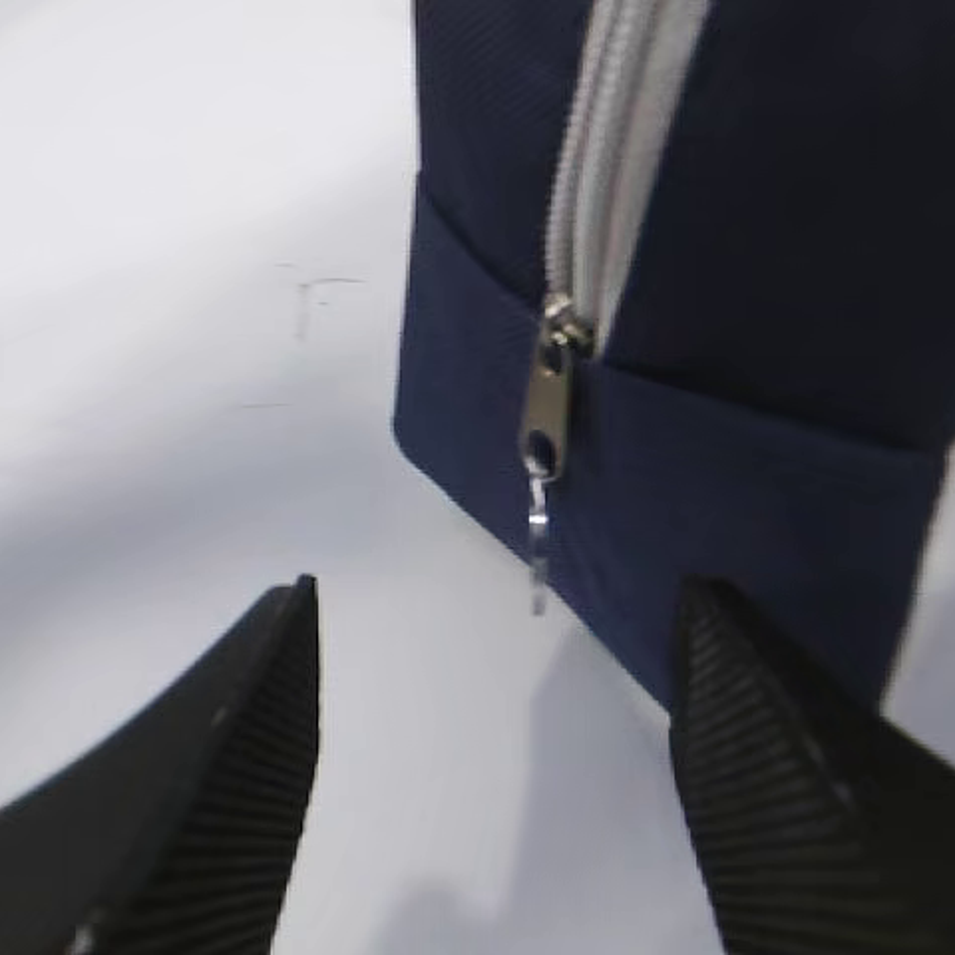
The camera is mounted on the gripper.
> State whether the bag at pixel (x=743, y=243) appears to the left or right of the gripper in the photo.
right
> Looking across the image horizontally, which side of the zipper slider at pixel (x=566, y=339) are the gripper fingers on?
left
